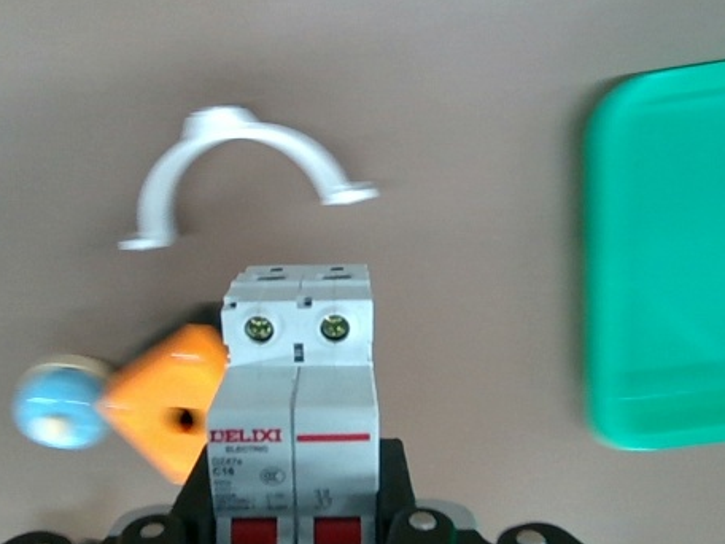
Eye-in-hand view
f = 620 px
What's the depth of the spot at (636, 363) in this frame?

~44.6 cm

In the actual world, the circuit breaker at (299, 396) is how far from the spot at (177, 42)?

~28.2 cm

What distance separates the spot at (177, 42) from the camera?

~34.5 cm

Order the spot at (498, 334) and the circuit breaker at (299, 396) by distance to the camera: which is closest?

The circuit breaker at (299, 396)

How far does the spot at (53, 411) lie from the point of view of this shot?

~39.7 cm

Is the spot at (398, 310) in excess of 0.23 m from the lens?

Yes

